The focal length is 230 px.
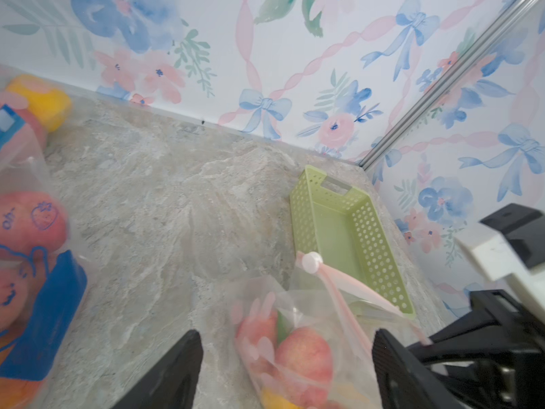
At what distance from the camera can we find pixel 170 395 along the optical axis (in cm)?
7.2

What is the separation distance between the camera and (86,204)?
0.324 meters

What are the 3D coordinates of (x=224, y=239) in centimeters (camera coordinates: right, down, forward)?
(-7.9, 5.6, 39.5)

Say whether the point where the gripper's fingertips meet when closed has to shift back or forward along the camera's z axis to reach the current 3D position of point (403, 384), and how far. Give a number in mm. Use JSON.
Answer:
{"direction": "back", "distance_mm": 26}

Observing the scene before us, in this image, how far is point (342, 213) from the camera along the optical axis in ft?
2.001

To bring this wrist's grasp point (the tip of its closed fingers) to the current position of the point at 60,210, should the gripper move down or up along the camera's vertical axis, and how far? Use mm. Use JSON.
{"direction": "up", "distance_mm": 47}

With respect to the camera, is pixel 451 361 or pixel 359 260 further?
pixel 359 260

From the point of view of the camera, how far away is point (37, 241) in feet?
0.647

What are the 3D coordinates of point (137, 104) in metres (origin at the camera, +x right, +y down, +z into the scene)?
(-0.263, -0.182, 0.472)

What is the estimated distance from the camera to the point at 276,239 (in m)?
0.451

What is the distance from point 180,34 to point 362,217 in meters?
0.528

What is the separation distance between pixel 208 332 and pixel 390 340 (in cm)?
27.9

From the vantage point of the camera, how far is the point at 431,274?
694mm

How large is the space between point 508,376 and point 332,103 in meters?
0.633

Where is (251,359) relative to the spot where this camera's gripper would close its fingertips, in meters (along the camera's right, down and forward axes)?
(-0.031, 0.120, 0.176)

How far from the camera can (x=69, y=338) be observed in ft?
0.802

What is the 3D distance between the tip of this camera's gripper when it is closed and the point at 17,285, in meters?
0.210

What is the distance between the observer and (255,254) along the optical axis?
1.341 ft

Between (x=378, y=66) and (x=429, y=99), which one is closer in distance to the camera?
(x=378, y=66)

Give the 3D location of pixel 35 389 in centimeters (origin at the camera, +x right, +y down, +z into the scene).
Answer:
(-18.7, 13.7, 19.3)

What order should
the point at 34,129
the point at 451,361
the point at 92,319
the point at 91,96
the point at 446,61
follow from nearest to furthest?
1. the point at 451,361
2. the point at 92,319
3. the point at 34,129
4. the point at 91,96
5. the point at 446,61

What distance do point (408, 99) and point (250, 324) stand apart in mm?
792

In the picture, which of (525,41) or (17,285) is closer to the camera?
(17,285)

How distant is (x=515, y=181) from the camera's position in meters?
0.546

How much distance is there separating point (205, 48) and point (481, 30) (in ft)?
2.447

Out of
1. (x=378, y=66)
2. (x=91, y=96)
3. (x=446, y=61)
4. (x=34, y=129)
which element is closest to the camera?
(x=34, y=129)

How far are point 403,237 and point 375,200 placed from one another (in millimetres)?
145
